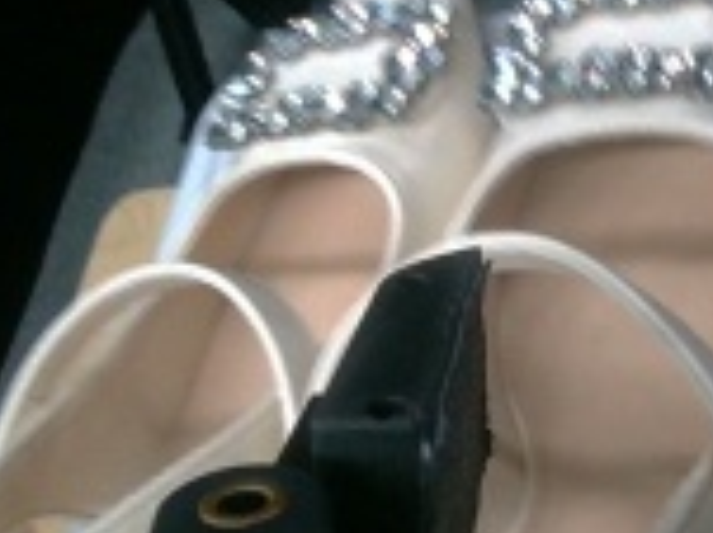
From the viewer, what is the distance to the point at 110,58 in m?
1.684

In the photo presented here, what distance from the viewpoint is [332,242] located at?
0.232m

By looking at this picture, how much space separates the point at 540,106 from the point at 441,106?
0.88 inches

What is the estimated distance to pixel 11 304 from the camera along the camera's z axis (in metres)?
1.616

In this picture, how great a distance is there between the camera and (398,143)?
206 mm

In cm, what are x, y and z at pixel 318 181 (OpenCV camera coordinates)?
(-0.7, -1.9, 23.4)

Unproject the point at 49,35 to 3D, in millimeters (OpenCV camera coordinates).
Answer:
(-428, -332, 1593)

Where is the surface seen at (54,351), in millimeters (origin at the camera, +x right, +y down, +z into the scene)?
(-55, 16, 207)

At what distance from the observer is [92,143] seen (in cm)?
173.6

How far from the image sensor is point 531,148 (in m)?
0.193

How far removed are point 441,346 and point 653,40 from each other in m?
0.127

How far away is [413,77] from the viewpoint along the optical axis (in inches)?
8.31

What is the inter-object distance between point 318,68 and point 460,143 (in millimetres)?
40

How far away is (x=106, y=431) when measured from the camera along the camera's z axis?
0.219m

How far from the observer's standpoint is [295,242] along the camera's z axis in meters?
0.237
